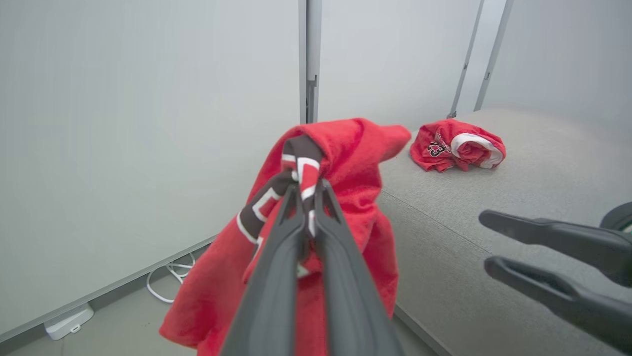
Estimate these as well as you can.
Q: Which of these two is further from the camera: the spot at x=417, y=163, the spot at x=506, y=224? Answer in JSON.
A: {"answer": "spot at x=417, y=163"}
Q: Can you tell how far the spot at x=450, y=196 is from the camera, in cm? Answer in JSON.
A: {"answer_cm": 44.2}
Q: How much distance separates the camera from the spot at x=152, y=123, in cm? Answer in JSON.
A: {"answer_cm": 51.4}
Q: Please report the distance between the lens and the spot at x=145, y=221. Measure in cm. Answer in JSON.
A: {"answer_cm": 58.9}
Q: between the spot at x=576, y=181 and the spot at x=279, y=94 which is further from camera
Answer in JSON.
A: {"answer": "spot at x=279, y=94"}
